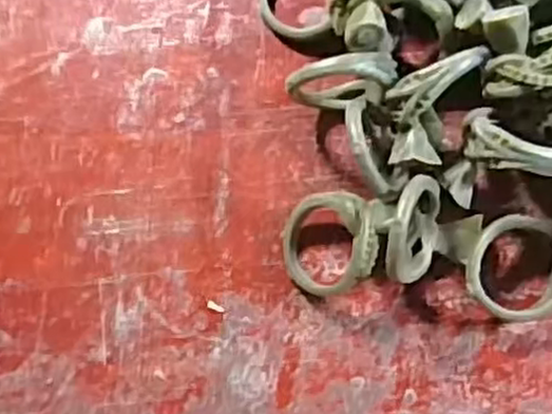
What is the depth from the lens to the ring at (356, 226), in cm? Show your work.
Edges: (331, 191), (331, 295)
Actual size parallel to the image plane: about 2.4 cm
Size in pixels = 295 - 191 = 104 px
Focal length: about 760 px
Distance = focal length * actual size / size in pixels = 760 * 2.4 / 104 = 17.5 cm
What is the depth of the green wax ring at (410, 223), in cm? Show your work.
Edges: (423, 174), (405, 284)
Actual size parallel to the image plane: about 2.4 cm
Size in pixels = sqrt((423 - 405)^2 + (284 - 174)^2) = 111 px
Distance = focal length * actual size / size in pixels = 760 * 2.4 / 111 = 16.4 cm
